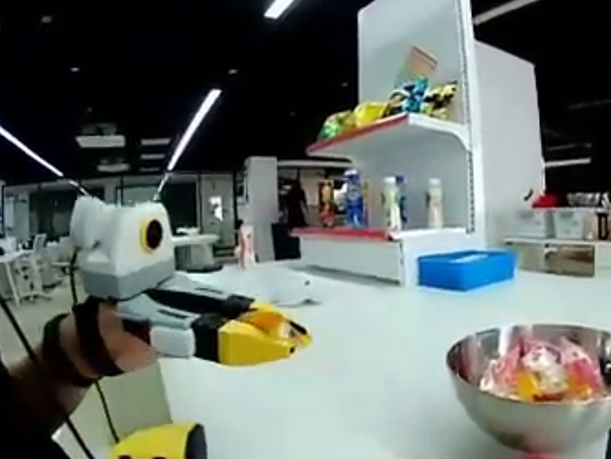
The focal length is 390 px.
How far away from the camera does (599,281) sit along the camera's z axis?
0.895 meters

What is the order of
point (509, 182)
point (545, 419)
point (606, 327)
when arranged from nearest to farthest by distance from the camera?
1. point (545, 419)
2. point (606, 327)
3. point (509, 182)

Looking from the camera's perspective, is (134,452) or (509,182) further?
(509,182)

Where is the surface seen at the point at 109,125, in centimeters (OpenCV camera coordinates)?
(-333.6, -168.7, 568.3)

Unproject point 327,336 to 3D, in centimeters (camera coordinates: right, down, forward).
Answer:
(3.8, 20.3, 71.7)

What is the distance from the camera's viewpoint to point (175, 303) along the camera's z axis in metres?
0.311

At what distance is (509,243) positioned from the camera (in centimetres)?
278.8

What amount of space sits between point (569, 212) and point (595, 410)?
2643 mm

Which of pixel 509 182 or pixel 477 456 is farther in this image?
pixel 509 182

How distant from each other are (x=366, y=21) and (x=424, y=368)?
183.9cm

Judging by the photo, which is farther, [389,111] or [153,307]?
[389,111]

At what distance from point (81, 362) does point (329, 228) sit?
4.387 feet

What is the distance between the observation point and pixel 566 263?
2.584 m

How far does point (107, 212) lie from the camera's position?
0.265 metres

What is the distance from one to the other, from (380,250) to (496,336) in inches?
33.32

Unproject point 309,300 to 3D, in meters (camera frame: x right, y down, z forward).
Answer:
(0.007, 0.189, 1.031)

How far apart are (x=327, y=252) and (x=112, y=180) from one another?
651.2cm

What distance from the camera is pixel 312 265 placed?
5.651 ft

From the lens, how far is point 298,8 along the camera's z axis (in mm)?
3094

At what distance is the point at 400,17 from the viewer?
1.569 m

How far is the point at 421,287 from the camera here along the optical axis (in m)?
1.105

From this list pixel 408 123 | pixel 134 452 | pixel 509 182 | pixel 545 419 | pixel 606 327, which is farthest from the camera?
pixel 509 182

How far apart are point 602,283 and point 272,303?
0.953 m
